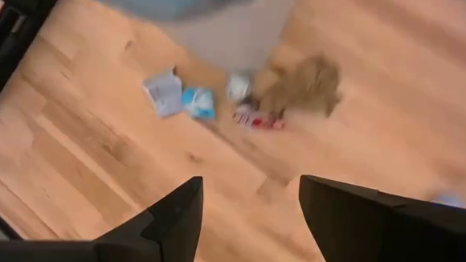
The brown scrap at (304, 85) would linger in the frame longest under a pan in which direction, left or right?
right
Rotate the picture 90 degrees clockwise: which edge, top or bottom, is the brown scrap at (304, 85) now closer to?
bottom
